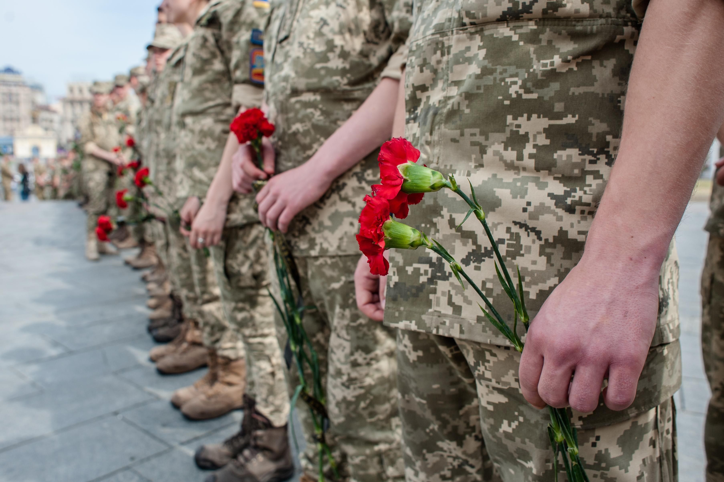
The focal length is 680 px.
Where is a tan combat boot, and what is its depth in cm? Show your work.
Pixel: (232, 443)
Edges: (203, 468), (255, 404)
Apparent span = √((255 - 203)² + (468 - 404)²) = 82 px
Actual span ≈ 23.2 cm
Depth = focal length × actual span / apparent span = 680 × 23.2 / 82 = 192.4 cm
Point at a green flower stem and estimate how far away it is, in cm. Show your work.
Pixel: (557, 415)
Edges: (464, 196), (588, 480)
Apparent span = √((588 - 464)² + (480 - 196)²) = 310 px
Actual span ≈ 40.2 cm
Depth = focal length × actual span / apparent span = 680 × 40.2 / 310 = 88.2 cm
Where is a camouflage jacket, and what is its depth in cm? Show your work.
Pixel: (166, 127)
Edges: (169, 206), (174, 49)
Apparent span = √((174 - 169)² + (206 - 49)²) = 157 px
Actual span ≈ 63.0 cm
Depth = focal length × actual span / apparent span = 680 × 63.0 / 157 = 272.9 cm
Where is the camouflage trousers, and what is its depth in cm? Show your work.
Pixel: (349, 376)
Edges: (325, 257), (371, 480)
Apparent span = √((371 - 325)² + (480 - 257)²) = 228 px
Actual span ≈ 47.6 cm
Depth = focal length × actual span / apparent span = 680 × 47.6 / 228 = 142.0 cm
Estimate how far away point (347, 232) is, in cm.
137.3
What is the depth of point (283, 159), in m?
1.466
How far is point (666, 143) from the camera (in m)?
0.818
